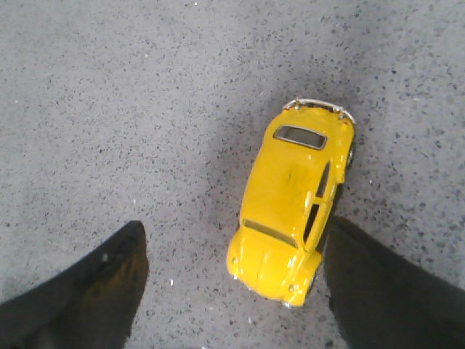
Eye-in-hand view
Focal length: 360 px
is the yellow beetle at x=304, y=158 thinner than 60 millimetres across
yes
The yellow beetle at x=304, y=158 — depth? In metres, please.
approximately 0.172 metres
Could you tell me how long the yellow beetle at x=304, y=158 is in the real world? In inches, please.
approximately 4.2 inches
